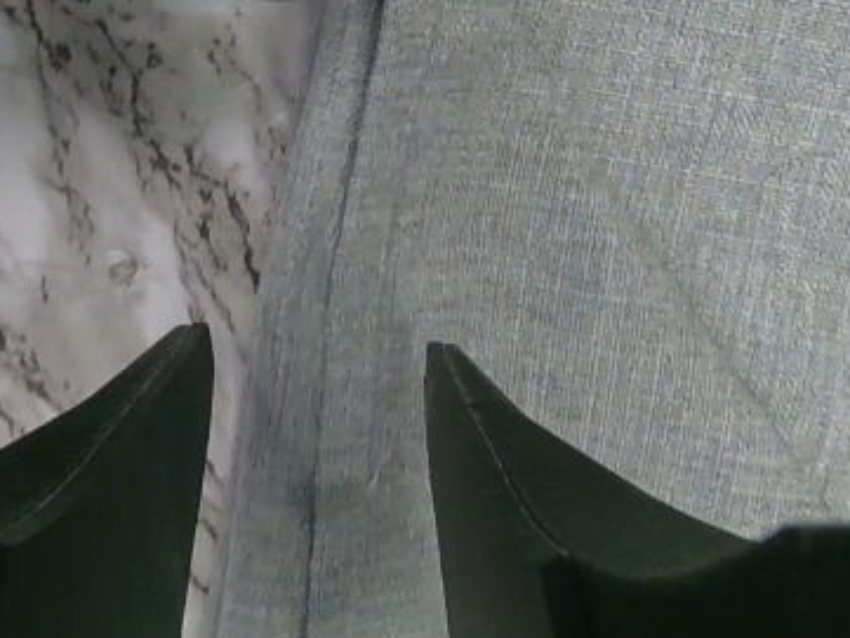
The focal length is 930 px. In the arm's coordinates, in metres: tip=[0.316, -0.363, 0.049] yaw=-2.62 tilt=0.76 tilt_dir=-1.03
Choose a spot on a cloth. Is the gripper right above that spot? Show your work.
Cloth: pixel (724, 149)
Going straight down, the gripper lands at: (320, 329)
Offset right in the image: about 0.076 m
Offset up in the image: about 0.034 m
Image right, in the arm's axes = (cos(yaw), sin(yaw)) = (cos(-2.62), sin(-2.62)) = (-0.867, -0.498)
Image up, in the arm's axes = (-sin(yaw), cos(yaw)) = (0.498, -0.867)
Move = offset right * image right + offset up * image up = 0.076 * (-0.867, -0.498) + 0.034 * (0.498, -0.867) = (-0.049, -0.067) m
Target = tip + move = (0.316, -0.363) + (-0.049, -0.067) = (0.267, -0.430) m
Length of the move = sqrt((-0.049)^2 + (-0.067)^2) = 0.083 m
Lined up (within 0.02 m)? 0.083 >= 0.02, so no
